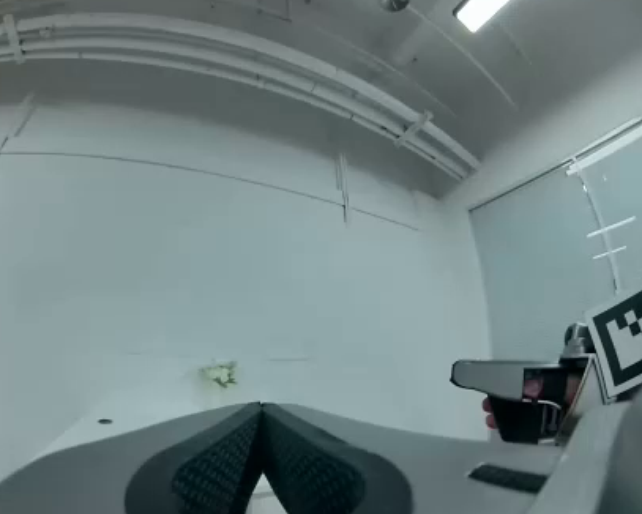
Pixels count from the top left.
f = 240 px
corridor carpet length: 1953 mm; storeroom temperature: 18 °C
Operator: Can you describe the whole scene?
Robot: A gripper with dark, textured fingertips is at the bottom of the view, facing a plain pale wall with a small bunch of whitish-green flowers or leaves low down. White pipes curve along the top of the wall, and a bright light is on the ceiling. On the right are a large pale panel, a black-and-white square marker and part of a hand near a dark device.
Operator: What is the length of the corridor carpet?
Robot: The corridor carpet is 1953 mm long.
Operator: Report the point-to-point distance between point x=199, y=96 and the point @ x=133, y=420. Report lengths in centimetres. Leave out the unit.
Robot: 223
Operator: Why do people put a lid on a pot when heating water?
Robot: A lid keeps the heat in, so the water boils sooner.
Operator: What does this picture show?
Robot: It shows a wide-angle view past a gripper's closed fingers toward a pale room with pipes overhead and a second device with a square marker on the right.
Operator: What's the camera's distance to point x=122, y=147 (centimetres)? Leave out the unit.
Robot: 113
